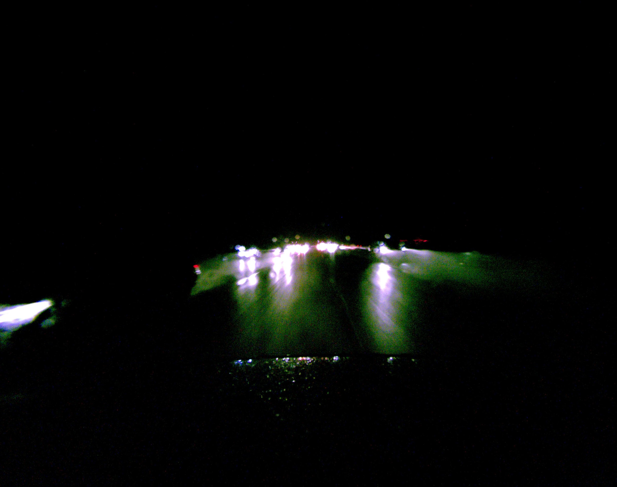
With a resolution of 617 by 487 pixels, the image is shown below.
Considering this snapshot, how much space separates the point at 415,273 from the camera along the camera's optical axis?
1103 cm

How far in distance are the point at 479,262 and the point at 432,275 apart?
5030 millimetres

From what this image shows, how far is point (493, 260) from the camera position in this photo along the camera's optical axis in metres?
11.6

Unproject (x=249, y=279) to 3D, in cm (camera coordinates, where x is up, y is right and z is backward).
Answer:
(-168, -307, -1103)

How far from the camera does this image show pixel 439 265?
14142 mm

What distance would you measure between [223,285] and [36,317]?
6.01 meters

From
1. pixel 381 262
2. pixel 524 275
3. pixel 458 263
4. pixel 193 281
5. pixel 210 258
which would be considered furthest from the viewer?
pixel 210 258

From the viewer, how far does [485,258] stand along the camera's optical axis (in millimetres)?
12281

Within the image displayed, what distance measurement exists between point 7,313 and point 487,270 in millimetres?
15984

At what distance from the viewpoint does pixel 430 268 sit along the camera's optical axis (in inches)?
491

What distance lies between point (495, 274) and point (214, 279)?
44.1 feet

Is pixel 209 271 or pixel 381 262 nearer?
pixel 209 271

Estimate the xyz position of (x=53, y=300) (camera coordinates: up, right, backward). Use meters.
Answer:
(-0.89, -4.16, -3.51)

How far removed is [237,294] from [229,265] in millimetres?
12763

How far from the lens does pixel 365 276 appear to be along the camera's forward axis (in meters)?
10.5

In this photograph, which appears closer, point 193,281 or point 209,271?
point 193,281

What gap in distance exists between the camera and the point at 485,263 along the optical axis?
12.1 meters

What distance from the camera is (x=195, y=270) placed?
734 cm

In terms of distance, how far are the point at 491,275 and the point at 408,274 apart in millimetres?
3339

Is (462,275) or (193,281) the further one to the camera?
(462,275)

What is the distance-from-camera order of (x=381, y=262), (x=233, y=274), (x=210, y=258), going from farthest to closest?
(x=210, y=258) → (x=381, y=262) → (x=233, y=274)

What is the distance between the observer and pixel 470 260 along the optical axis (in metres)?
13.3

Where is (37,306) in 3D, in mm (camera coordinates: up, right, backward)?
(-934, -4228, -3366)
